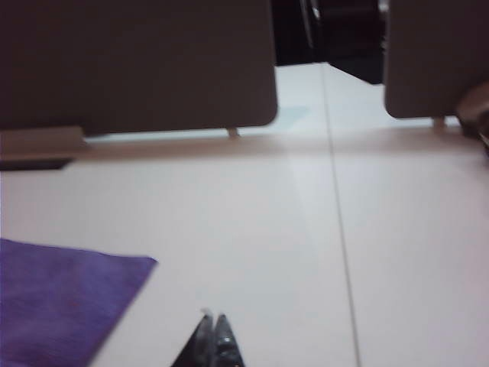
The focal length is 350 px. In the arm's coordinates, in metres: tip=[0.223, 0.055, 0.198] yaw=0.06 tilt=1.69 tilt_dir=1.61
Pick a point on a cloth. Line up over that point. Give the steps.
Cloth: pixel (62, 295)
Going straight down, the gripper lands: below the image
Offset right in the image: about -0.214 m
Offset up in the image: about 0.212 m
Image right, in the arm's axes = (cos(yaw), sin(yaw)) = (cos(0.06), sin(0.06)) = (0.998, 0.060)
Image up, in the arm's axes = (-sin(yaw), cos(yaw)) = (-0.060, 0.998)
Move = offset right * image right + offset up * image up = -0.214 * (0.998, 0.060) + 0.212 * (-0.060, 0.998) = (-0.226, 0.199) m
Target = tip + move = (0.223, 0.055) + (-0.226, 0.199) = (-0.003, 0.254) m
Distance to move = sqrt((-0.226)^2 + 0.199^2) = 0.301 m
Lined up already (within 0.02 m)? 0.301 >= 0.02, so no
